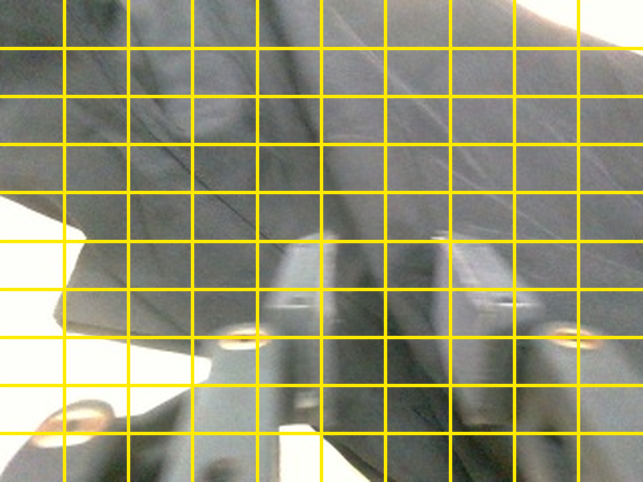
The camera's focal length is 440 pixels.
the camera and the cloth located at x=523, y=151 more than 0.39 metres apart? No
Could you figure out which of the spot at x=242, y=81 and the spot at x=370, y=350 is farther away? The spot at x=242, y=81
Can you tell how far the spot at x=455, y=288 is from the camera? Approximately 0.086 metres
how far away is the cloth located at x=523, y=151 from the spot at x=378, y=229 Approximately 0.079 metres
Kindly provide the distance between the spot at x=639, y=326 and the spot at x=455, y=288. Approximately 0.094 metres
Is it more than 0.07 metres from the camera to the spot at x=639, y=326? Yes
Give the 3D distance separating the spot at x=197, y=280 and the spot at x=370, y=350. Approximately 0.054 metres
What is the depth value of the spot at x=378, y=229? Approximately 0.141 metres
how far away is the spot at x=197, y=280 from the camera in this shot Approximately 0.130 metres
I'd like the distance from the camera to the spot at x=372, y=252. Approximately 0.138 metres
